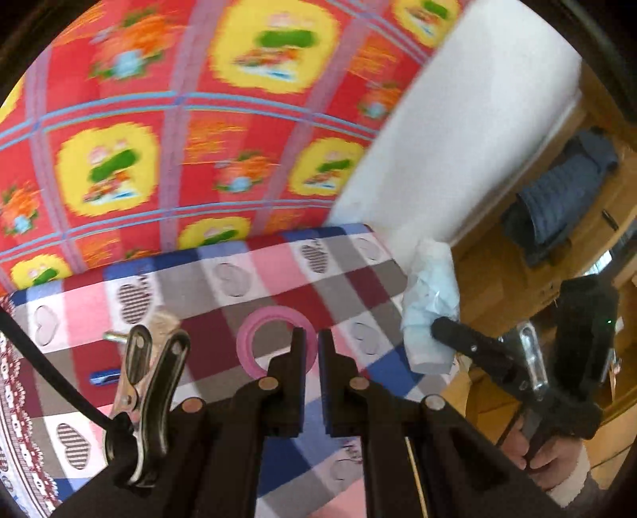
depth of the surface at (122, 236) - 24.8 centimeters
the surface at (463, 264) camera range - 142.3 centimeters
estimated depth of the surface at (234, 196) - 31.0 centimeters
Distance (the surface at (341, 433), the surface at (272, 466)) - 23.3 centimeters
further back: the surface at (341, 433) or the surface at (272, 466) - the surface at (272, 466)
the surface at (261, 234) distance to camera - 41.5 centimeters
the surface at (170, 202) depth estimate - 25.8 centimeters
